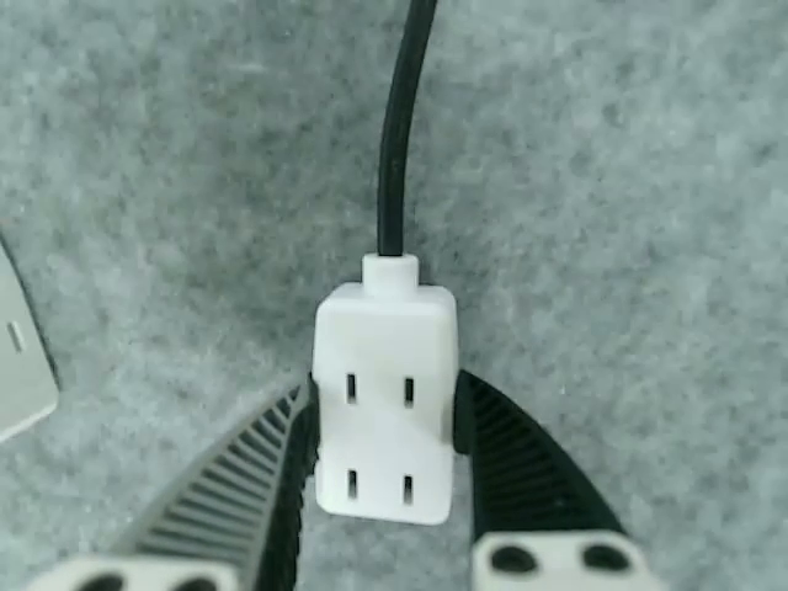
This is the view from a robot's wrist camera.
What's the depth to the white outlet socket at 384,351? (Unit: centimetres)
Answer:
10.9
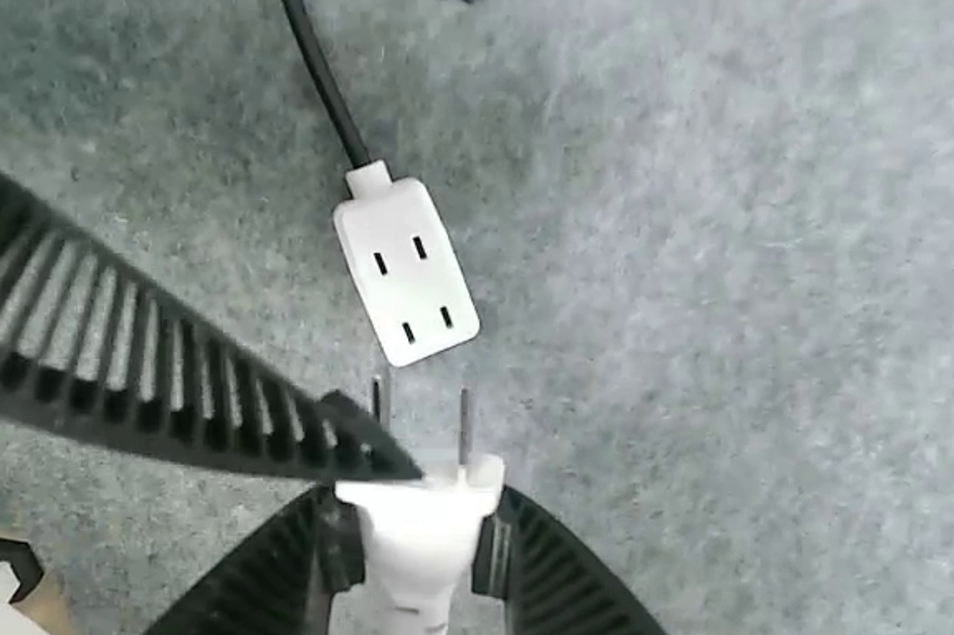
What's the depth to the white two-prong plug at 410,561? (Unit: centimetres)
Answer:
11.4
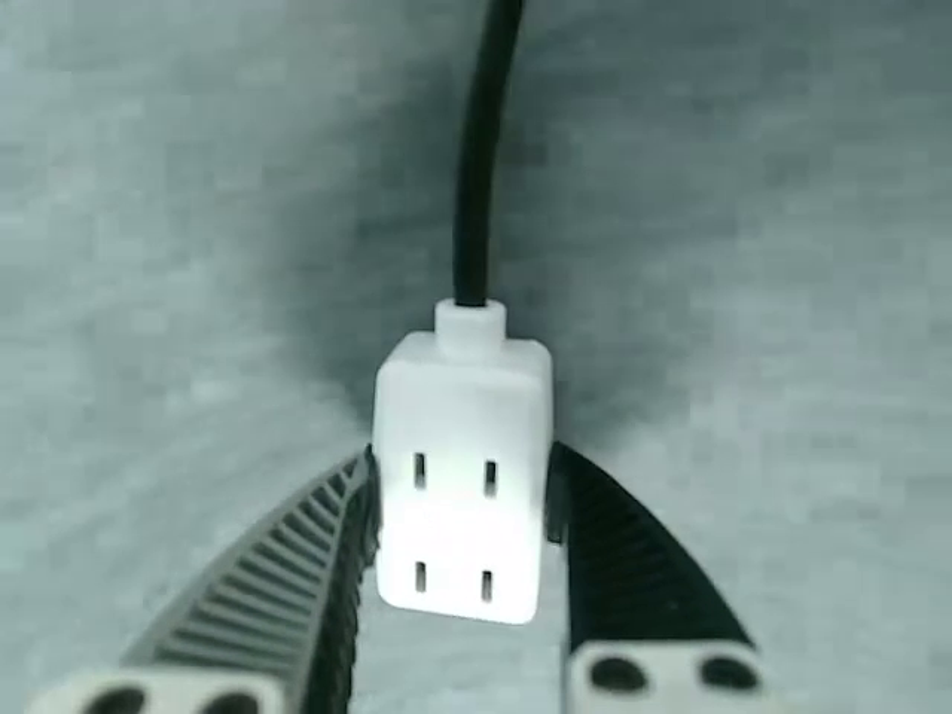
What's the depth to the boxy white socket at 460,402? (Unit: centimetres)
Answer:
11.3
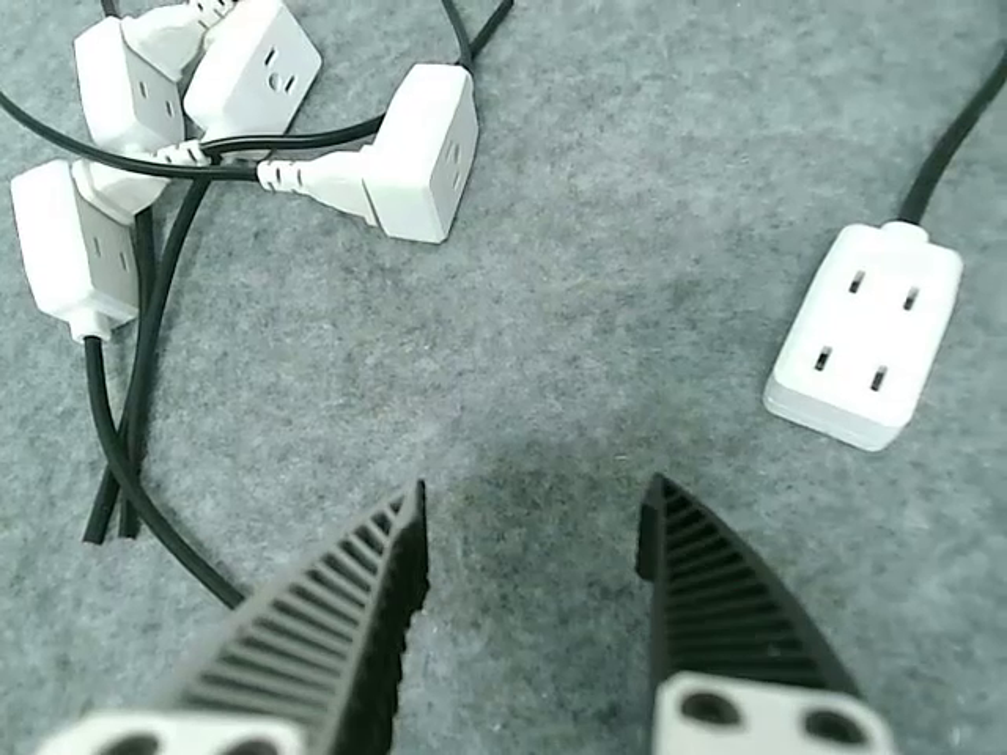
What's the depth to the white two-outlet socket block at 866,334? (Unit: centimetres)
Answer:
16.1
